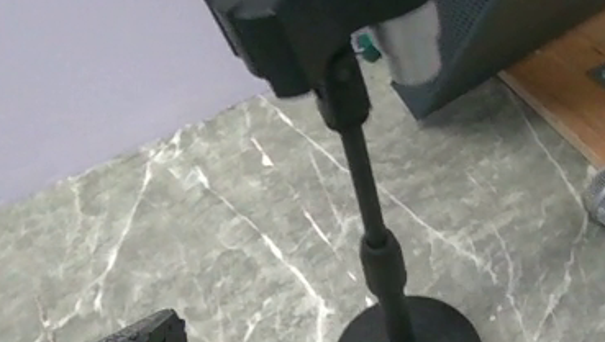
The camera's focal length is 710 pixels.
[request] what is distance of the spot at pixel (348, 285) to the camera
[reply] 55.7cm.
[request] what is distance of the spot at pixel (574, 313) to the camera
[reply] 50.0cm.
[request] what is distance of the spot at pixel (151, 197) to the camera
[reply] 66.1cm.
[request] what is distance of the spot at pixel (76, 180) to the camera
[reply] 69.4cm.
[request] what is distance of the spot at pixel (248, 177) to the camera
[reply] 65.8cm.
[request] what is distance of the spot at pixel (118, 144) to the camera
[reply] 70.4cm.
